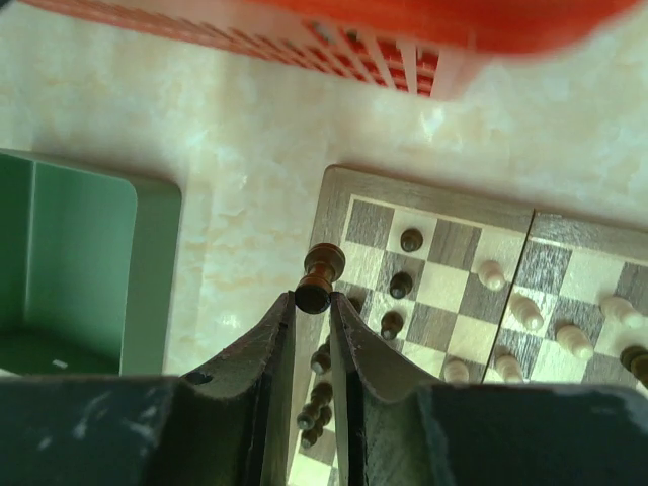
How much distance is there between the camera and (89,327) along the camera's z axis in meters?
0.408

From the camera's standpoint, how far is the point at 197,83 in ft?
1.105

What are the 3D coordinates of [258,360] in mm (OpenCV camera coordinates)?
(-14, 24, 83)

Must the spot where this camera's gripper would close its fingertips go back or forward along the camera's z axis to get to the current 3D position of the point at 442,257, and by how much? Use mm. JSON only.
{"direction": "forward", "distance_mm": 125}

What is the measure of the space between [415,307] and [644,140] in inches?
7.20

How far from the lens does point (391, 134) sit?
298 millimetres

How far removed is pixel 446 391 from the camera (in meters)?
0.034

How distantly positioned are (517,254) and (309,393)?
18.8cm

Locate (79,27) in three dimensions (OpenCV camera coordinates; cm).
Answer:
(-22.6, -20.2, 36.3)

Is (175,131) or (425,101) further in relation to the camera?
(175,131)

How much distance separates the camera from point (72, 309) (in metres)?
0.411

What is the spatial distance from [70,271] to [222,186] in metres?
0.200

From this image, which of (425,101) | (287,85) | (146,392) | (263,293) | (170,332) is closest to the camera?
(146,392)

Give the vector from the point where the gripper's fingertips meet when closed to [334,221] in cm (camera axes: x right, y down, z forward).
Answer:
(1.2, -3.9, 14.4)

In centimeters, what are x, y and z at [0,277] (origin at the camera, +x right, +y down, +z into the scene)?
(-32.6, 3.2, 39.6)

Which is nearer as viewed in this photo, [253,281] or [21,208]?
[253,281]

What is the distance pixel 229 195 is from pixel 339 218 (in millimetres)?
108

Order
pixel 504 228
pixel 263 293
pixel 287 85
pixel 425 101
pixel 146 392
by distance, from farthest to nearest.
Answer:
pixel 263 293, pixel 287 85, pixel 425 101, pixel 504 228, pixel 146 392

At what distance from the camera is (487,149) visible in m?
0.280

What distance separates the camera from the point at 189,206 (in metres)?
0.355

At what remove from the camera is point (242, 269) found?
349 millimetres

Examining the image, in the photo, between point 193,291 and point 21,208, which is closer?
point 193,291

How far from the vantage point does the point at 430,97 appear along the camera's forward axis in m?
0.285

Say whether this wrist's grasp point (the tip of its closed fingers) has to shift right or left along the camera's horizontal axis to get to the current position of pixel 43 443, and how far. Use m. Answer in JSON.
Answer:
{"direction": "left", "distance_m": 0.018}

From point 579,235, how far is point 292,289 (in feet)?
0.699

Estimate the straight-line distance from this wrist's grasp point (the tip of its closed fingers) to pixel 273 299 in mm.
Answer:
200

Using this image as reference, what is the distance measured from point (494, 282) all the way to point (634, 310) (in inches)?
3.39
